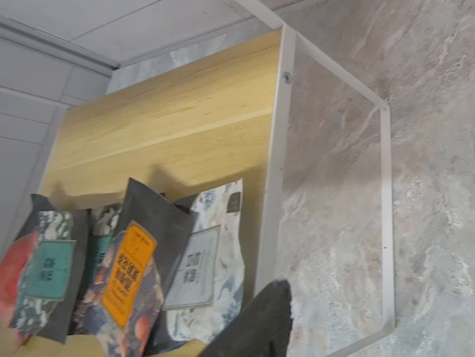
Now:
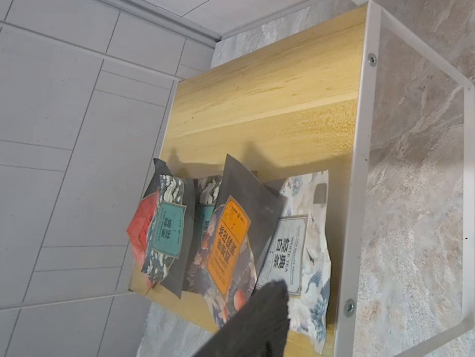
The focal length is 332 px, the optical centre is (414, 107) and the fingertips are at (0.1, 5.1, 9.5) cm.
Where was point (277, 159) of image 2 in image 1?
[187, 178]
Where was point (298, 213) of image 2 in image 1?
[211, 225]
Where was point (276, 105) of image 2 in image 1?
[186, 125]
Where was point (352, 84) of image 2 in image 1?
[268, 100]
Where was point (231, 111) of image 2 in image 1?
[134, 136]
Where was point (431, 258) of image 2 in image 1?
[352, 272]
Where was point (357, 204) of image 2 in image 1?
[272, 210]
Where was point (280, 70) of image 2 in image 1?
[192, 91]
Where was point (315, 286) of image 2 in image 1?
[228, 291]
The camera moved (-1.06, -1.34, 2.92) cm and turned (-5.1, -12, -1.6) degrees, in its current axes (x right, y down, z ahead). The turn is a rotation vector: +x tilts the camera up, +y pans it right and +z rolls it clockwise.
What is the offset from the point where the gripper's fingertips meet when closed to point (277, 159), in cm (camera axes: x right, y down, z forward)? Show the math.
In image 1: (187, 178)
Lens distortion: small
Corrected for the turn = (187, 178) rotated by (5.1, 12, 1.6) degrees = (278, 137)
Disparity in y = 137 - 159 = -22 px
Pixels from centre = 137 - 107 = 30 px
Depth = (focal length * move down - pixels from centre * move ahead) / disparity = (332 * (-1.34) - 30 * 2.92) / (-22) = (-444.88 - 87.6) / (-22) = -532.48 / (-22) = 24.2 cm
Right of the camera ~ -10.0 cm
Down from the camera ~ 3.5 cm
From the fingertips = (right, down, depth) - fingertips = (-10.0, 3.5, 24.2) - (0.1, 5.1, 9.5) = (-10.1, -1.6, 14.7) cm
Between the fingers? no
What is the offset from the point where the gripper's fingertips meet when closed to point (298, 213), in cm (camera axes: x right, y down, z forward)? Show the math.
In image 1: (211, 225)
Lens distortion: small
Corrected for the turn = (211, 225) rotated by (5.1, 12, 1.6) degrees = (298, 179)
Disparity in y = 179 - 213 = -34 px
Pixels from centre = 179 - 107 = 72 px
Depth = (focal length * move down - pixels from centre * move ahead) / disparity = (332 * (-1.34) - 72 * 2.92) / (-34) = (-444.88 - 210.24) / (-34) = -655.12 / (-34) = 19.3 cm
Right of the camera ~ -6.7 cm
Down from the camera ~ 5.7 cm
From the fingertips = (right, down, depth) - fingertips = (-6.7, 5.7, 19.3) - (0.1, 5.1, 9.5) = (-6.8, 0.6, 9.8) cm
Between the fingers? no
